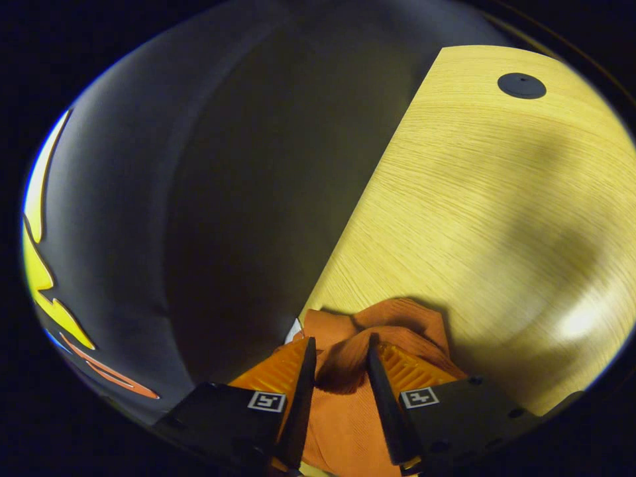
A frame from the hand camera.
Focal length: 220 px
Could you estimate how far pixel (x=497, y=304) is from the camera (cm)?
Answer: Measured from the camera, pixel (x=497, y=304) is 10.4 centimetres away.
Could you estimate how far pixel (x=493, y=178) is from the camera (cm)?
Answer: Measured from the camera, pixel (x=493, y=178) is 12.4 centimetres away.
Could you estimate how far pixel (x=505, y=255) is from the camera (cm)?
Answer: Measured from the camera, pixel (x=505, y=255) is 10.9 centimetres away.
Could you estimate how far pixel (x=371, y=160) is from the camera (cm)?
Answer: Measured from the camera, pixel (x=371, y=160) is 24.4 centimetres away.
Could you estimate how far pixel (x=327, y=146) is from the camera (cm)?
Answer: Measured from the camera, pixel (x=327, y=146) is 20.0 centimetres away.
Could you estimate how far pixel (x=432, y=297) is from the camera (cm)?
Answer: Measured from the camera, pixel (x=432, y=297) is 15.7 centimetres away.
